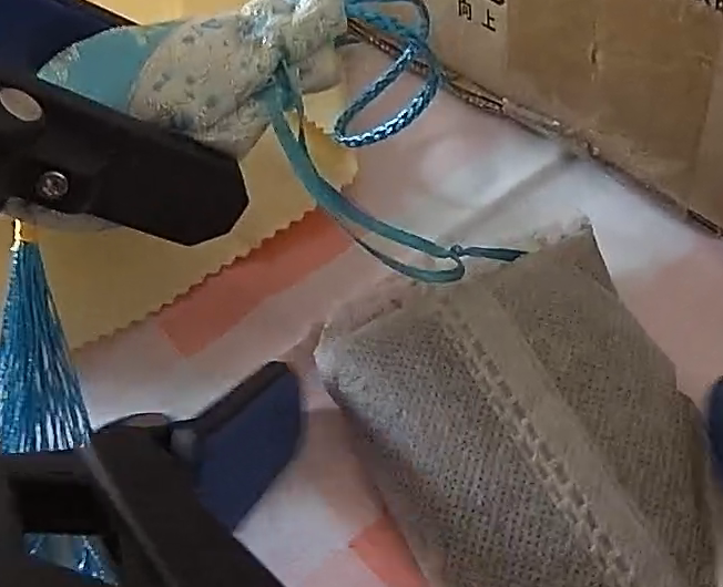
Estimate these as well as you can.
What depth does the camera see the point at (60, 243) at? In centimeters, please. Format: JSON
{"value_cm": 16.7}
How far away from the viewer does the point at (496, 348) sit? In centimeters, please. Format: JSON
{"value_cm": 14.0}
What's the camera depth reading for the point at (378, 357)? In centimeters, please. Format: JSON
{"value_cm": 14.7}
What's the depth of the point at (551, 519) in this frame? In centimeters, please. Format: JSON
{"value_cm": 12.4}
